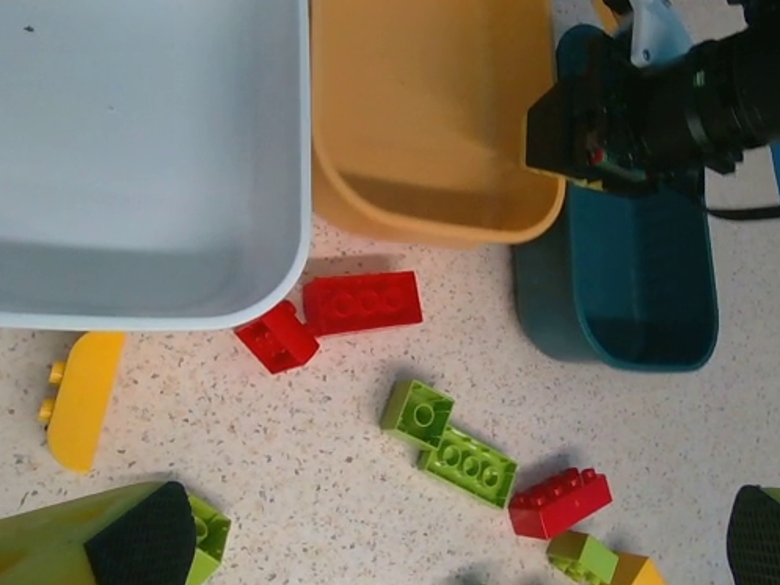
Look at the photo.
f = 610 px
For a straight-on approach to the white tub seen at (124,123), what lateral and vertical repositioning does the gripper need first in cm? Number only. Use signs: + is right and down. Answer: [-17.3, -0.9]
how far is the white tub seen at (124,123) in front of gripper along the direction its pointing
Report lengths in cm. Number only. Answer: 24.5
